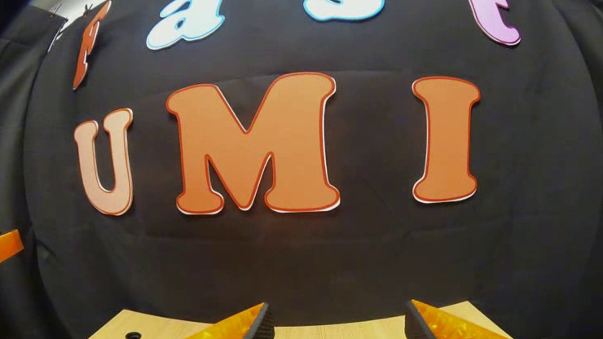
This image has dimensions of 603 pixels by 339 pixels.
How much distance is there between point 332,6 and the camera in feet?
1.56

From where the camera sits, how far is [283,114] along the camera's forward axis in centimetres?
50.4

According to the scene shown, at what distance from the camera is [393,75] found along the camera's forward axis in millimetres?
483

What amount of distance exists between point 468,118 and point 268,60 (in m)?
0.45

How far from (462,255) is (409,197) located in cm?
24.1

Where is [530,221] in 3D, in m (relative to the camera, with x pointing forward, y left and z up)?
(0.494, -0.615, -0.144)

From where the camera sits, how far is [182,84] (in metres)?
0.52

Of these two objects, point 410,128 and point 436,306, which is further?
point 436,306

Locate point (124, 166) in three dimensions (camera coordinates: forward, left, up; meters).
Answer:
(0.542, 0.442, 0.020)

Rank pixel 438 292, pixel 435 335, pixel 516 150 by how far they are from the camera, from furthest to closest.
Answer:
pixel 438 292, pixel 516 150, pixel 435 335

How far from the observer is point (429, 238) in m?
0.52

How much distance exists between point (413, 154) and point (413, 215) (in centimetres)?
15.0

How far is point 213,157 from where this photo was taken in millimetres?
523

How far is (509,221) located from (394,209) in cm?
33.8

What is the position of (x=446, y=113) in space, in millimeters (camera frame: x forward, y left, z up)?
(482, -302, 142)

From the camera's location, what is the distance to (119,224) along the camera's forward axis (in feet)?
1.85

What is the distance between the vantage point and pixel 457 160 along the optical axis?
49.3 cm

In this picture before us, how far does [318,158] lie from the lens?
1.676 ft

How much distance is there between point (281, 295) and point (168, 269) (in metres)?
0.31

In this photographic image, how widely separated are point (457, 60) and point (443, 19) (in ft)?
0.43

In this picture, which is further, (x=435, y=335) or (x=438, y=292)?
(x=438, y=292)

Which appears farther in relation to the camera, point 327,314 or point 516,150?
point 327,314

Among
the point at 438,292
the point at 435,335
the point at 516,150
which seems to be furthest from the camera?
the point at 438,292
